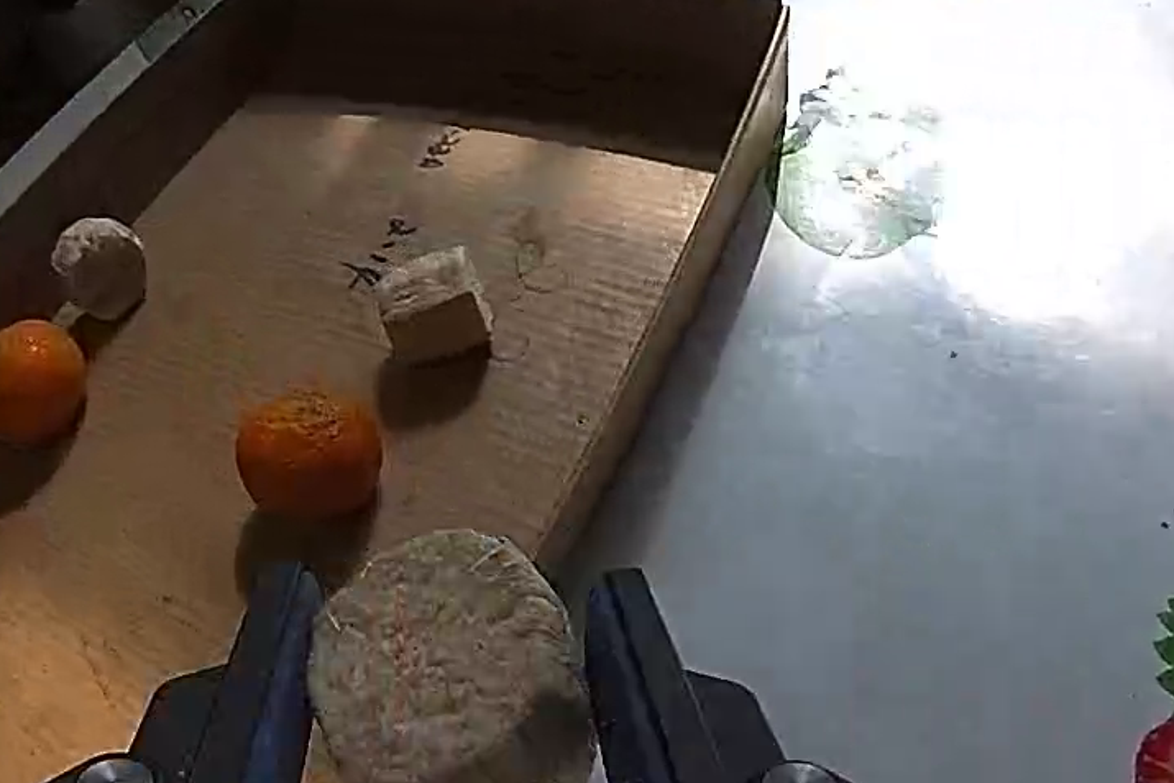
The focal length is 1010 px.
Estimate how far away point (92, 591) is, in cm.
23.6
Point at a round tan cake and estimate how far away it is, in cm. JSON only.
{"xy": [444, 659], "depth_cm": 10.3}
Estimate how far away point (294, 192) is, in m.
0.319
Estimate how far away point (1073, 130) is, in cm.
24.7
